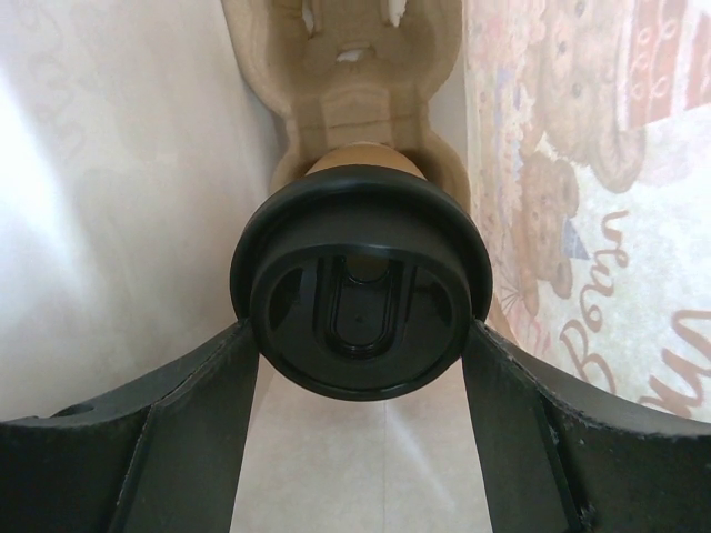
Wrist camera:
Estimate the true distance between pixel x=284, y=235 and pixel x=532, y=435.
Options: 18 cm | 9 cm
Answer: 9 cm
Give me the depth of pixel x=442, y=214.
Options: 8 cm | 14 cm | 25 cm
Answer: 14 cm
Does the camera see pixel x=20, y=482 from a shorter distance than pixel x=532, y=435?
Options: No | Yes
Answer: Yes
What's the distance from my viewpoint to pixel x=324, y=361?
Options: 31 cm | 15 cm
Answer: 15 cm
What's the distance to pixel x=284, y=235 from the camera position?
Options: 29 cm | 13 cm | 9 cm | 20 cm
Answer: 13 cm
